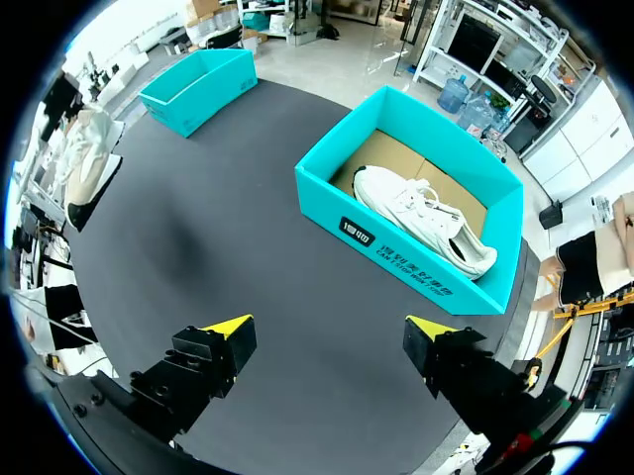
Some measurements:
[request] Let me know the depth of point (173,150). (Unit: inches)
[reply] 16.4in
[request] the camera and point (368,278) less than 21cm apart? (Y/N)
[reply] N
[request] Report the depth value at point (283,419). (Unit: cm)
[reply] 27.7cm
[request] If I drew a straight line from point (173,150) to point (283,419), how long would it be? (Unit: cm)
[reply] 69.9cm
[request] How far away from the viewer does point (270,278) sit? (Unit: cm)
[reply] 35.0cm
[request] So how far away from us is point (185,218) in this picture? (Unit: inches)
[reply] 14.5in
